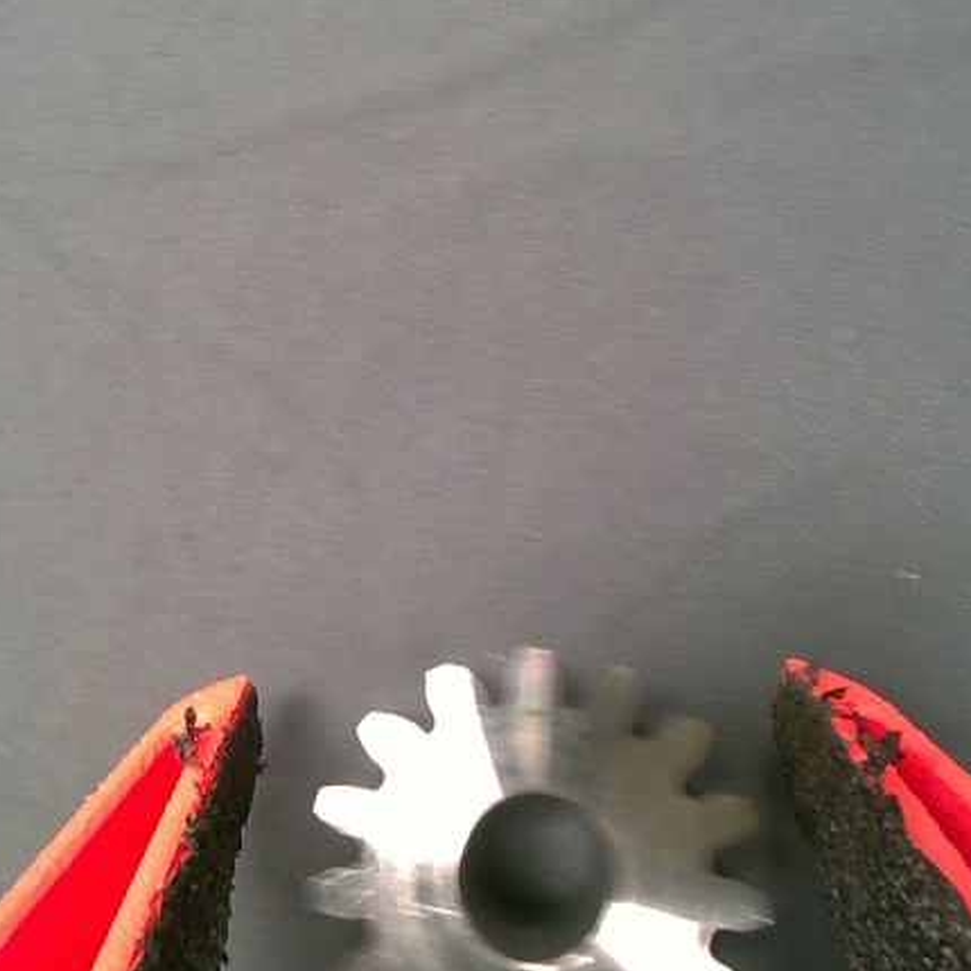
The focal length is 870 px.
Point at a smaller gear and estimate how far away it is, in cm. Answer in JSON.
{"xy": [534, 863], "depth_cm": 8.3}
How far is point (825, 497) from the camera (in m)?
0.106
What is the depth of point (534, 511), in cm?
10.9
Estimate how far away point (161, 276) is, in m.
0.122
